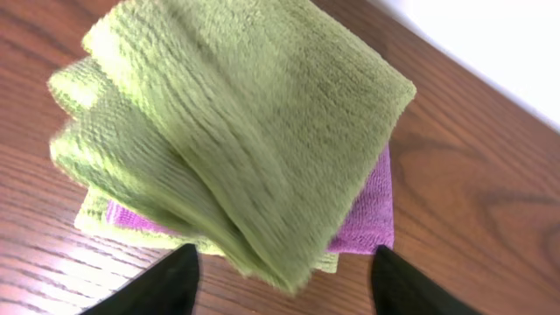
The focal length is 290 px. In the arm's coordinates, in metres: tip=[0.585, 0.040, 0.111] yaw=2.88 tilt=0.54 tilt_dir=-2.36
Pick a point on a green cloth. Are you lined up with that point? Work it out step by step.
Green cloth: at (230, 139)
Spot straight below the gripper: (264, 241)
Offset right in the picture ~ -0.014 m
Offset up in the picture ~ 0.041 m
Picture right, in the arm's axes = (cos(yaw), sin(yaw)) = (cos(2.88), sin(2.88)) = (-0.966, 0.259)
Picture up, in the arm's axes = (-sin(yaw), cos(yaw)) = (-0.259, -0.966)
Move = offset right * picture right + offset up * picture up = -0.014 * (-0.966, 0.259) + 0.041 * (-0.259, -0.966) = (0.003, -0.043) m
Target = tip + move = (0.585, 0.040) + (0.003, -0.043) = (0.588, -0.003) m
Distance to move = sqrt(0.003**2 + (-0.043)**2) = 0.043 m
Lined up (within 0.02 m)? 0.043 >= 0.02, so no
